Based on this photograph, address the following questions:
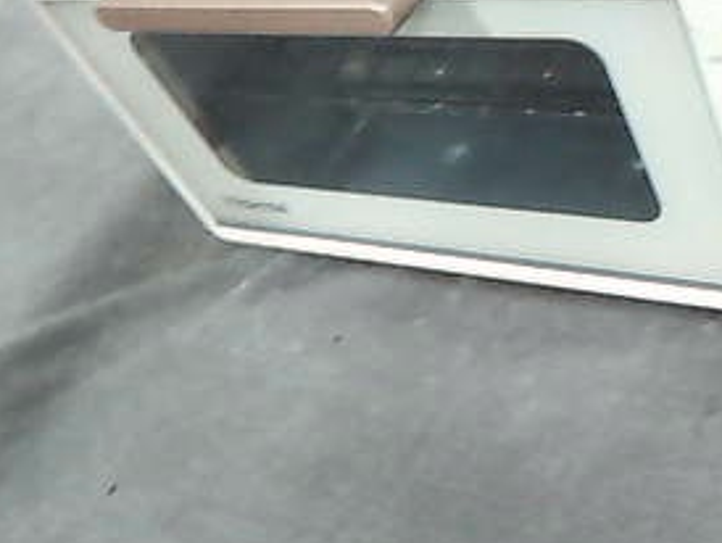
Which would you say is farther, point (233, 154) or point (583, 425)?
point (233, 154)

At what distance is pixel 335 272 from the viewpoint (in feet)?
1.96

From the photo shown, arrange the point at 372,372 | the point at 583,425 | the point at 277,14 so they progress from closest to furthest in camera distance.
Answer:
the point at 277,14
the point at 583,425
the point at 372,372

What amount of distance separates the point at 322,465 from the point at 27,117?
41.9cm

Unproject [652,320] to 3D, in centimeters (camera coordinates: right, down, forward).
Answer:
(12.2, 2.0, 48.8)

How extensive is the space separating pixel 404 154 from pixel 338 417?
0.400ft

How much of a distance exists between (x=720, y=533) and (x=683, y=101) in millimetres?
156

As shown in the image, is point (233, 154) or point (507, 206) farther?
point (233, 154)

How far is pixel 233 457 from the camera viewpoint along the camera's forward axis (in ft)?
1.78

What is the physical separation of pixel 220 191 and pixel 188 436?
11.8 cm

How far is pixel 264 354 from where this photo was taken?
0.58 m

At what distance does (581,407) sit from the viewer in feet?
1.56

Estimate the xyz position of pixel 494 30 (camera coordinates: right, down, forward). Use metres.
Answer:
(0.043, -0.079, 0.390)

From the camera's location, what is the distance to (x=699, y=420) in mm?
446

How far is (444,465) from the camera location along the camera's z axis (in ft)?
1.60

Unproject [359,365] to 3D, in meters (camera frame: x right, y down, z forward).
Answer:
(-0.001, 0.043, 0.547)

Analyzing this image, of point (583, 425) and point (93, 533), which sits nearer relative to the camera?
point (583, 425)

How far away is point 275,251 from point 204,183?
58mm

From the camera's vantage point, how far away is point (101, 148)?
77.0cm

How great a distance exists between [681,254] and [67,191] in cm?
43.3

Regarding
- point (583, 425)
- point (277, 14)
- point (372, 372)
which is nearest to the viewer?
point (277, 14)

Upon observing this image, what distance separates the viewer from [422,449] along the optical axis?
0.50 metres

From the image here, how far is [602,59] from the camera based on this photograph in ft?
1.23
